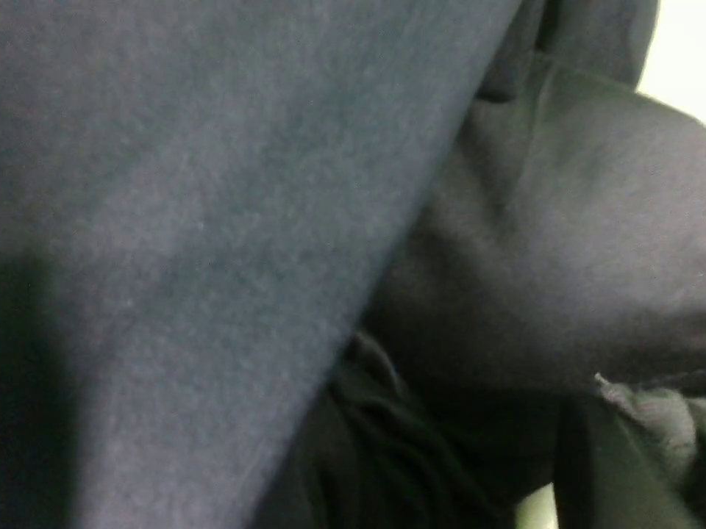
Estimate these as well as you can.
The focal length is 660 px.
Operator: ok so the point at (523, 416) and the point at (688, 88), which one is further away from the camera in this shot
Robot: point at (688, 88)
Operator: How much distance separates the camera from the point at (614, 44), in m? Number only.
Robot: 0.145
Operator: For the log: distance between the point at (601, 114) and the point at (615, 228), in m? Number only.
Robot: 0.024
